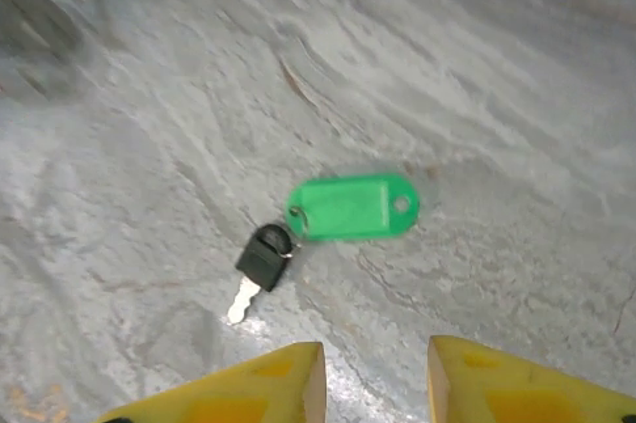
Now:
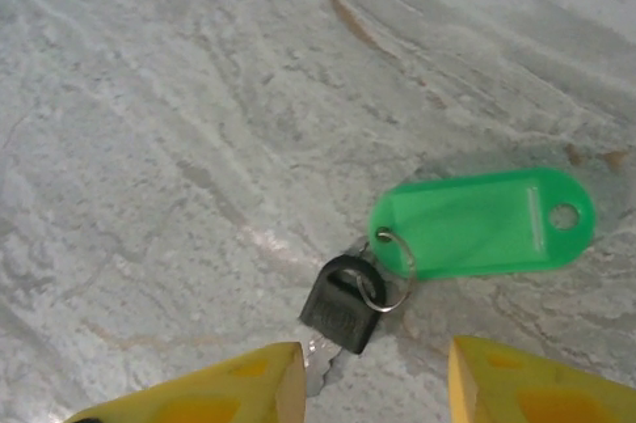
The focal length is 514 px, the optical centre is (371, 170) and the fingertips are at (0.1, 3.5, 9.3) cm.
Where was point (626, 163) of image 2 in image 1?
[437, 174]
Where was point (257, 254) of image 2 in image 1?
[215, 224]
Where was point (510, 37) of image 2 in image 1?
[379, 98]
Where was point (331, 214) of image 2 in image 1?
[265, 198]
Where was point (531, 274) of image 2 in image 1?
[380, 241]
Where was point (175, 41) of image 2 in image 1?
[188, 87]
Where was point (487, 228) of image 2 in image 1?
[356, 209]
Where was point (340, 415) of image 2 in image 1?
[252, 341]
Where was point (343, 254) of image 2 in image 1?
[268, 224]
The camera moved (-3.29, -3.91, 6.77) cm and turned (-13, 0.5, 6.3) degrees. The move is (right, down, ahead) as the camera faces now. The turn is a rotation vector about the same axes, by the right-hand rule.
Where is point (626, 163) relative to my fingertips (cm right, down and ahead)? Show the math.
Same point in image 1: (437, 174)
Lens distortion: small
Without the rotation = (437, 174) rotated by (13, -0.5, -6.3) degrees = (428, 49)
Disparity in x = 428 - 626 = -198 px
Pixels from centre = 428 - 371 = 57 px
Depth = (focal length · move right - pixels from centre · move ahead) / disparity = (514 · (-3.29) - 57 · 6.77) / (-198) = (-1691.06 - 385.89) / (-198) = -2076.95 / (-198) = 10.5 cm
Right of the camera = (x - centre x) · depth / focal length = (626 - 371) · 10.5 / 514 = 5.2 cm
Down from the camera = (y - centre y) · depth / focal length = (163 - 170) · 10.5 / 514 = -0.1 cm
From the fingertips = (right, down, depth) - fingertips = (5.2, -0.1, 10.5) - (0.1, 3.5, 9.3) = (5.1, -3.6, 1.2) cm
Is that point where the fingertips would close? no
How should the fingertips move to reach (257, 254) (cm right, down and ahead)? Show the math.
Same point in image 1: (215, 224)
Lens distortion: small
Without the rotation = (215, 224) rotated by (13, -0.5, -6.3) degrees = (211, 124)
Disparity in y = 124 - 254 = -130 px
Pixels from centre = 124 - 170 = -46 px
Depth = (focal length · move down - pixels from centre · move ahead) / disparity = (514 · (-3.91) - (-46) · 6.77) / (-130) = (-2009.74 - (-311.42)) / (-130) = -1698.32 / (-130) = 13.1 cm
Right of the camera = (x - centre x) · depth / focal length = (257 - 371) · 13.1 / 514 = -2.9 cm
Down from the camera = (y - centre y) · depth / focal length = (254 - 170) · 13.1 / 514 = 2.1 cm
From the fingertips = (right, down, depth) - fingertips = (-2.9, 2.1, 13.1) - (0.1, 3.5, 9.3) = (-3.0, -1.4, 3.8) cm
Is that point where the fingertips would close? no
